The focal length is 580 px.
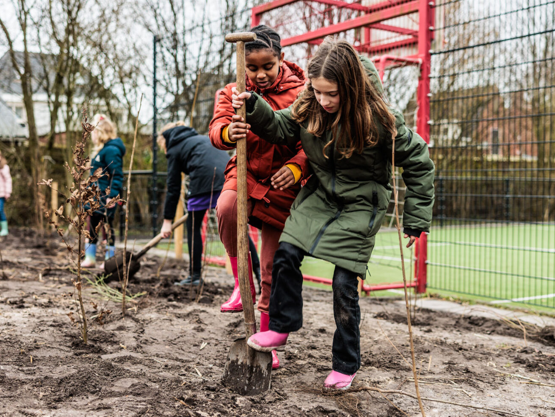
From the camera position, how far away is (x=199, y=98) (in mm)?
7936

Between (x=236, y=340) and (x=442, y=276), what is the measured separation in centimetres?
571

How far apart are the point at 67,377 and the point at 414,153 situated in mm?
1797

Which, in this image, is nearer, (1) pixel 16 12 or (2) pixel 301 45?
(2) pixel 301 45

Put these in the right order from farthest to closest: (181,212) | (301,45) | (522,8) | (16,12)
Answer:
(16,12) > (301,45) > (181,212) > (522,8)

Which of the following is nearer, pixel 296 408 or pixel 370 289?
pixel 296 408

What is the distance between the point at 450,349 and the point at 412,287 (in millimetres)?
1912

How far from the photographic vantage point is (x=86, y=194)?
9.22ft

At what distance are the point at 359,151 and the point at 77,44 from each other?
36.9ft

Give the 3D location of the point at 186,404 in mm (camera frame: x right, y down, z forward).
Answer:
(-368, 786, 2343)

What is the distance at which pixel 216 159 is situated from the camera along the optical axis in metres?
4.96

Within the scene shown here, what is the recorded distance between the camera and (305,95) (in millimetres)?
2606

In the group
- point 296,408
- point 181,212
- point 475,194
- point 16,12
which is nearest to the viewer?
point 296,408

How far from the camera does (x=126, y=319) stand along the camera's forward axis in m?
3.73

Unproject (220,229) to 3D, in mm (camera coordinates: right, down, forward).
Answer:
(-304, 114, 3120)

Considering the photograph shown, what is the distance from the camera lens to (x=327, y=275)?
705cm

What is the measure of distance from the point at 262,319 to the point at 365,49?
3.85 m

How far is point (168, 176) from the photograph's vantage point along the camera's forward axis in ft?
16.7

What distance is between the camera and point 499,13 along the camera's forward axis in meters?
4.97

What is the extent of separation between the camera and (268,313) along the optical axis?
279 cm

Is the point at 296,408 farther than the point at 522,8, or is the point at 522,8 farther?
the point at 522,8

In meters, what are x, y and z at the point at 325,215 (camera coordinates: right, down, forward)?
(0.21, 0.03, 2.57)

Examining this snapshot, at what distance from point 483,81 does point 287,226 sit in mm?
3769
